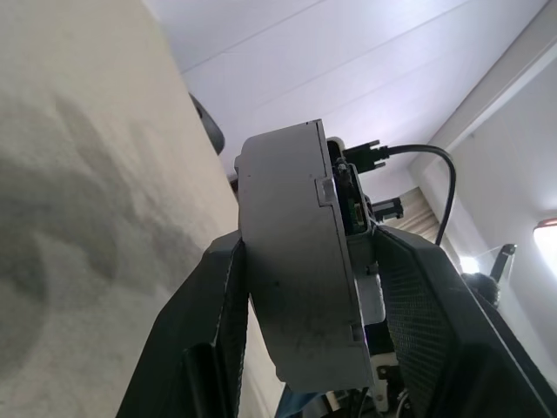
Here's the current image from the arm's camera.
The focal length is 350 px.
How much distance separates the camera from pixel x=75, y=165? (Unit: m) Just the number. 0.207
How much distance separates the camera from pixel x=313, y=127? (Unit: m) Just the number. 0.106
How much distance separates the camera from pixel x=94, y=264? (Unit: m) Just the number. 0.183
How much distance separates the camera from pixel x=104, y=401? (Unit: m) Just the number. 0.146
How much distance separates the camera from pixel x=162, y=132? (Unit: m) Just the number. 0.426
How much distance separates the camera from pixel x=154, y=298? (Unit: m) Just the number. 0.226
